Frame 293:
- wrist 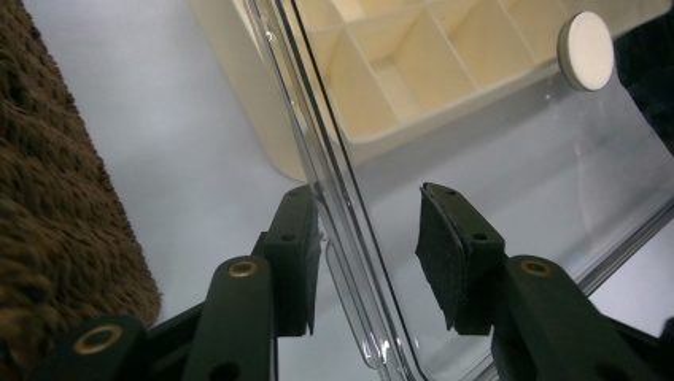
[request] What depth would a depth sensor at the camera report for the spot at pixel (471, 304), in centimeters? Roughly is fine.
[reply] 8 cm
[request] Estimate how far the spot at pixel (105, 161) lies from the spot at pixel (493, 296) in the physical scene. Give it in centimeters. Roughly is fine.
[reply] 18 cm
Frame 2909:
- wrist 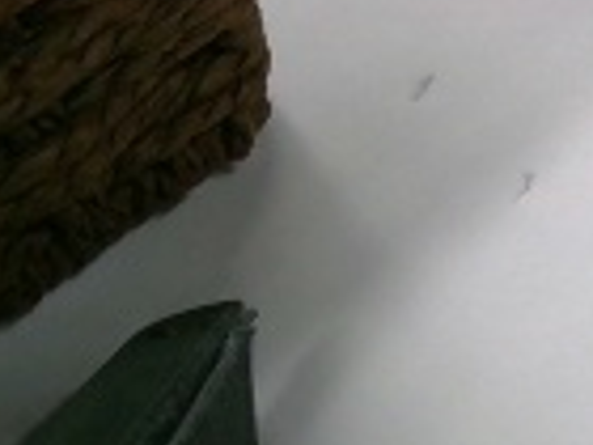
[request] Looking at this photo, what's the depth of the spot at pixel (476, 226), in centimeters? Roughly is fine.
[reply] 12 cm
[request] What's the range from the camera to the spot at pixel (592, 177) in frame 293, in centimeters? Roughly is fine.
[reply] 28 cm
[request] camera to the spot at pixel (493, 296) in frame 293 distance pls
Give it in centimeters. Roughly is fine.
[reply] 8 cm
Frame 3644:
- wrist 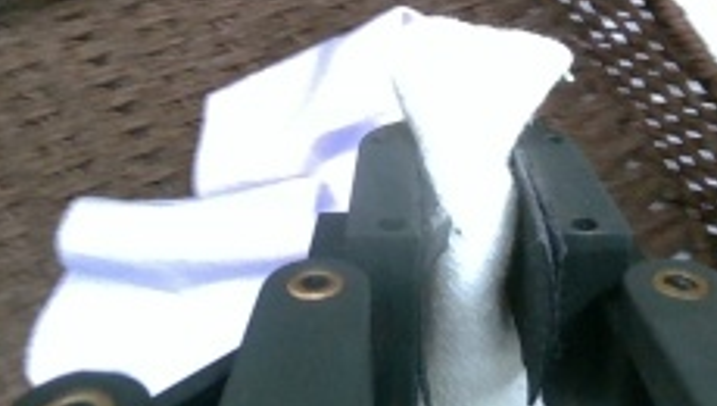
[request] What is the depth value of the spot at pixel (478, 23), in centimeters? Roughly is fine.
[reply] 30 cm
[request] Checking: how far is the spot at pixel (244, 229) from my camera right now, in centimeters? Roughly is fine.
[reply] 22 cm
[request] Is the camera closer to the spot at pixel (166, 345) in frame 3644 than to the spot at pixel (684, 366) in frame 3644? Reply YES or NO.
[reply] NO
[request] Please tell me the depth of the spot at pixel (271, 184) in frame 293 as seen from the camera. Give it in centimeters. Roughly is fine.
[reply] 19 cm
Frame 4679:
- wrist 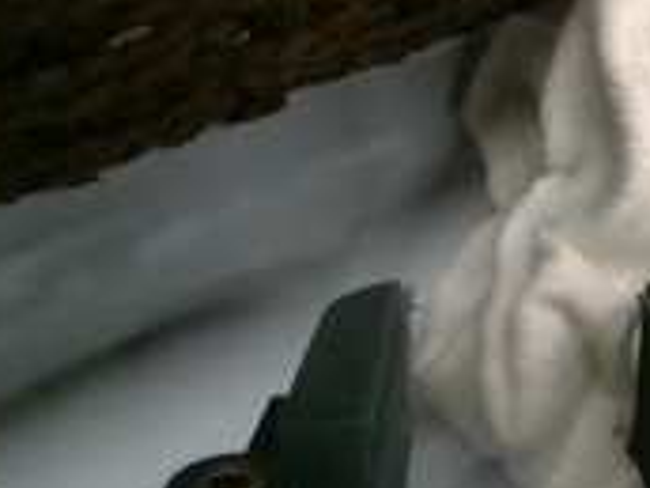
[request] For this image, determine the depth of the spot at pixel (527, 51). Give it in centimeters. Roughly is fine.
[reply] 12 cm
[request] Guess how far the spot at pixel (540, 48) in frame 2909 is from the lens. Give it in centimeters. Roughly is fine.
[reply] 13 cm
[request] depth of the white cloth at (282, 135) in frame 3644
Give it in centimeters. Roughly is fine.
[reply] 25 cm
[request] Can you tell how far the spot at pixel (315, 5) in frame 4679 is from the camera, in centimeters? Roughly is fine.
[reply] 12 cm
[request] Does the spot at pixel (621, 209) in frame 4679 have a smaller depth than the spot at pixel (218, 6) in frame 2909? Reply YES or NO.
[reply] YES
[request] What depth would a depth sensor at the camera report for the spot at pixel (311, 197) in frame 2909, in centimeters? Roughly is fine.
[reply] 12 cm
